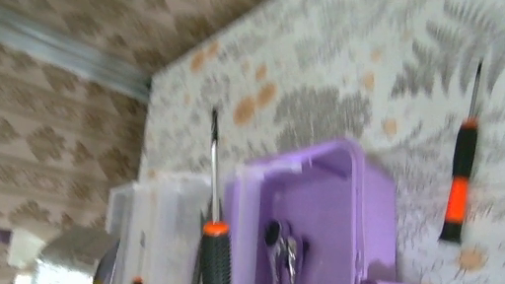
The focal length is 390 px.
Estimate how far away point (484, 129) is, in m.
0.290
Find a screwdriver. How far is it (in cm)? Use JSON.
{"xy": [467, 136], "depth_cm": 29.0}
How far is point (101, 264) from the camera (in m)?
0.156
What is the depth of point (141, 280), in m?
0.408
